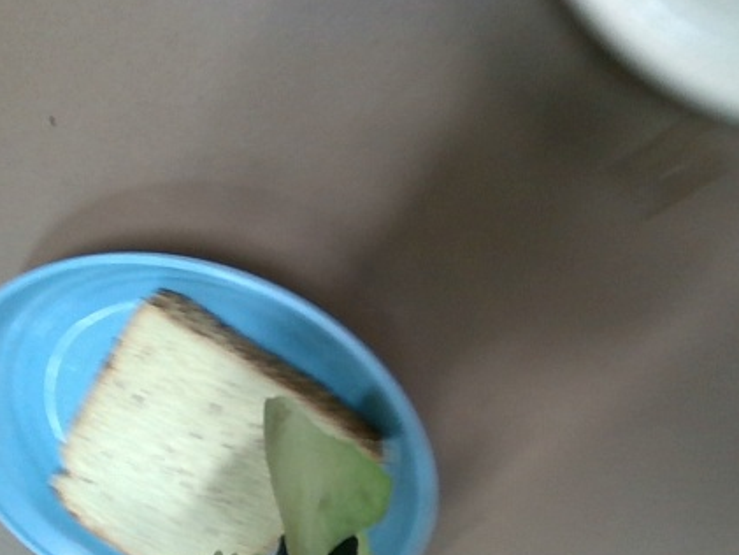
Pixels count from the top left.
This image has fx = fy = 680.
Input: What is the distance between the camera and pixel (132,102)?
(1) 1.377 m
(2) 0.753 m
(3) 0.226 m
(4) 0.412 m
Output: (3)
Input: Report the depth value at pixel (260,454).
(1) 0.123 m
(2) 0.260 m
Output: (2)
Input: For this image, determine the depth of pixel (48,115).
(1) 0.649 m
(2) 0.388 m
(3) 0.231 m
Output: (3)
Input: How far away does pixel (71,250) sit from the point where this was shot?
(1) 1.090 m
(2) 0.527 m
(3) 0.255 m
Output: (3)
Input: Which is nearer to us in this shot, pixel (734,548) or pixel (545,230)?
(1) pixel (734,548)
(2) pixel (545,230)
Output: (2)
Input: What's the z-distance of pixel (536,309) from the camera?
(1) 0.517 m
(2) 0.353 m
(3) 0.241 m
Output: (3)
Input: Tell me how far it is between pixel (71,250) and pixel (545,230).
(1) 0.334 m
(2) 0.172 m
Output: (2)
